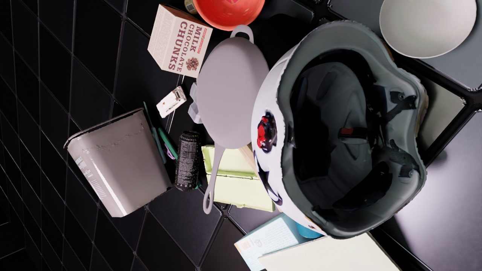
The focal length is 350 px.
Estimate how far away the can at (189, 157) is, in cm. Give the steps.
Opposite edges: (192, 131), (185, 191)
Actual size parallel to the image plane ≈ 14.1 cm
Apparent size = √((192 - 185)² + (191 - 131)²) = 60 px
Depth = focal length × actual size / apparent size = 350 × 14.1 / 60 = 82.2 cm
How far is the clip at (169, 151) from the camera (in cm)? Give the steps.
Opposite edges: (164, 142), (176, 159)
Actual size parallel to the image plane ≈ 5.3 cm
Apparent size = √((176 - 164)² + (159 - 142)²) = 21 px
Depth = focal length × actual size / apparent size = 350 × 5.3 / 21 = 88.3 cm
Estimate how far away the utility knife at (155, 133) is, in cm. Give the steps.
Opposite edges: (143, 101), (165, 164)
Actual size parallel to the image plane ≈ 17.6 cm
Apparent size = √((165 - 143)² + (164 - 101)²) = 67 px
Depth = focal length × actual size / apparent size = 350 × 17.6 / 67 = 91.9 cm
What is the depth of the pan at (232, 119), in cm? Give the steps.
Opposite edges: (251, 28), (203, 208)
Actual size parallel to the image plane ≈ 33.2 cm
Apparent size = √((251 - 203)² + (208 - 28)²) = 186 px
Depth = focal length × actual size / apparent size = 350 × 33.2 / 186 = 62.5 cm
